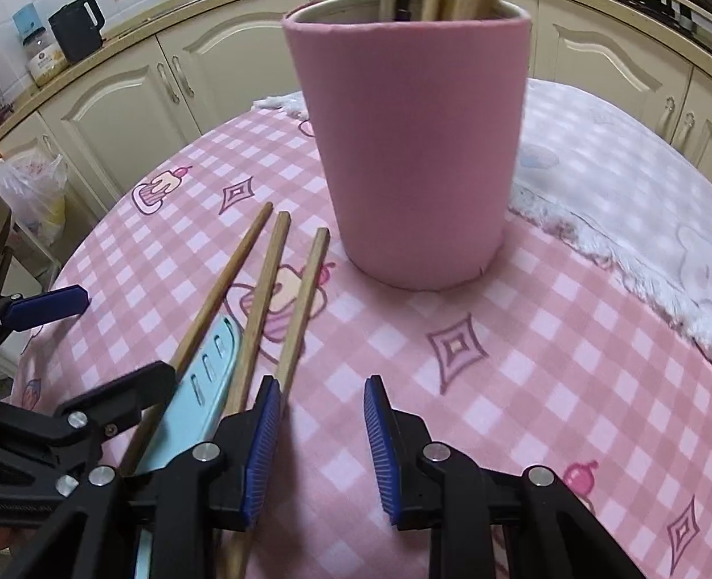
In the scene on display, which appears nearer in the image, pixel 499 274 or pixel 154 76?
pixel 499 274

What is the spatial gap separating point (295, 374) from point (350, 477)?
4.7 centimetres

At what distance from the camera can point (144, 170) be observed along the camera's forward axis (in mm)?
947

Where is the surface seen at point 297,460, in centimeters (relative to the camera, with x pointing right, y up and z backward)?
(-2.1, -6.3, -11.8)

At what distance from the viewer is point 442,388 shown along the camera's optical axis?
127 millimetres

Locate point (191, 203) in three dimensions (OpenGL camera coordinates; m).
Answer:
(-0.108, 0.058, -0.211)

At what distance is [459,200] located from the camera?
112mm

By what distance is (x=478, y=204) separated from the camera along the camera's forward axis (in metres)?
0.12

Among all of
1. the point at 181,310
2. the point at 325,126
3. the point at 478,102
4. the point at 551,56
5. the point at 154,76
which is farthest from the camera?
the point at 154,76

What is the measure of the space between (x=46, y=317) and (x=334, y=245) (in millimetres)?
175

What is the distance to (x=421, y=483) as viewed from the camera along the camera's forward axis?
69 millimetres

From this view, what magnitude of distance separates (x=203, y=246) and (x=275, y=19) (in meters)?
0.92

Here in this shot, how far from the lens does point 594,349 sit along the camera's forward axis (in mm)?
124

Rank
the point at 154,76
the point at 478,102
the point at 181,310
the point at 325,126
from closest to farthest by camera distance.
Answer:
the point at 478,102
the point at 325,126
the point at 181,310
the point at 154,76

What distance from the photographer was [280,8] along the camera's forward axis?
2.358ft

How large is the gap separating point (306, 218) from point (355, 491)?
13.7cm

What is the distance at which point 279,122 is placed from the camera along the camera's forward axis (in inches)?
10.09

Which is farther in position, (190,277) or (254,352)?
(190,277)

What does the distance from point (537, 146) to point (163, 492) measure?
0.26 meters

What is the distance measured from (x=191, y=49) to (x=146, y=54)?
0.13 metres

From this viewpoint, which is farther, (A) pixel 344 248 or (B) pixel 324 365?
(A) pixel 344 248

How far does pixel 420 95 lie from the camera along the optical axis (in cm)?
8.0

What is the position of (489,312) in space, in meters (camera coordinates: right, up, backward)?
(0.057, -0.009, -0.142)
